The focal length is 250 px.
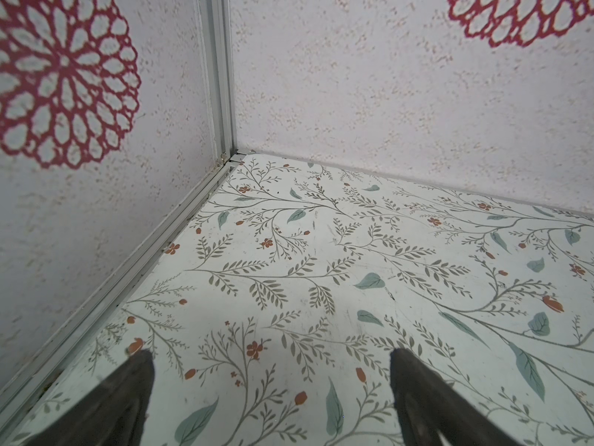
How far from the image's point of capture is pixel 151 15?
10.69 inches

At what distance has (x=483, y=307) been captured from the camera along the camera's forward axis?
258mm

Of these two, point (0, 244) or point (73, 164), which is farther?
point (73, 164)

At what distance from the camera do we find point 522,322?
250 millimetres

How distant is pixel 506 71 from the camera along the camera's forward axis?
0.35m

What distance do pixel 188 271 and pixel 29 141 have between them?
168mm

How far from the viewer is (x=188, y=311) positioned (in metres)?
0.22

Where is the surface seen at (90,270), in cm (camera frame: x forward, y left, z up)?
(26.5, 23.7, -5.1)

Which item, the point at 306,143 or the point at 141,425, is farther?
the point at 306,143

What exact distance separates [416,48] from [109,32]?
36.7 cm

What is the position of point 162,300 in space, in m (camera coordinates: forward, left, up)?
(0.228, 0.130, -0.069)

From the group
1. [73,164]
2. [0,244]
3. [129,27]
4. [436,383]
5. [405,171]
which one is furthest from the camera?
[405,171]

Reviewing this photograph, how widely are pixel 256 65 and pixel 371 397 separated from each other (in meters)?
0.44

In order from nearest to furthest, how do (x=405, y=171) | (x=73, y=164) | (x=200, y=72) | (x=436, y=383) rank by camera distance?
1. (x=436, y=383)
2. (x=73, y=164)
3. (x=200, y=72)
4. (x=405, y=171)

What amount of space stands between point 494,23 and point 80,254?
54.0cm

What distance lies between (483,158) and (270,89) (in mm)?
355

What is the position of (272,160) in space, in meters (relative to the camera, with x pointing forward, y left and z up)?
(0.431, 0.046, 0.101)

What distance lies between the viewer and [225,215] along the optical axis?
32.1cm

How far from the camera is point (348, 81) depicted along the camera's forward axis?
389 millimetres

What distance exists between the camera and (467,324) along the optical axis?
0.24 meters

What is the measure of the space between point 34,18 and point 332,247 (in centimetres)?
32.0

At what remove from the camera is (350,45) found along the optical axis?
362 millimetres

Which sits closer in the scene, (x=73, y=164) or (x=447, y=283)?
(x=73, y=164)
